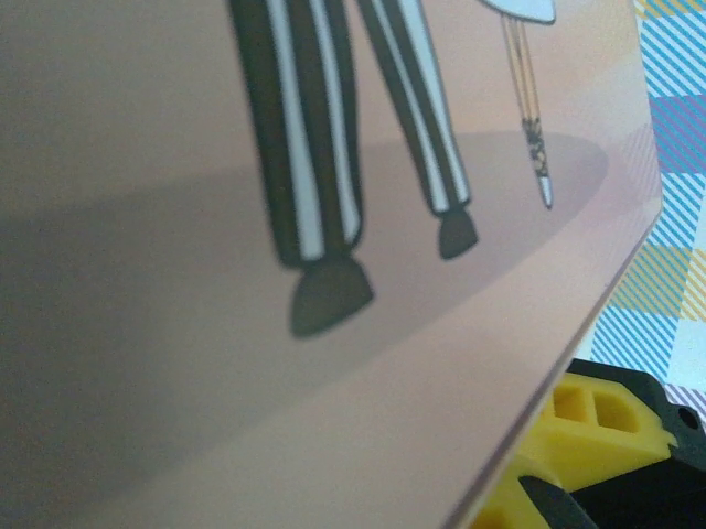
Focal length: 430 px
| depth at pixel <669, 158> | 51.4cm |
| pixel <669, 110> z distance from camera | 50.6cm |
| pixel <662, 443> depth value | 10.9cm |
| nearest to cam (pixel <633, 509>|pixel <670, 381>) | pixel <633, 509> |
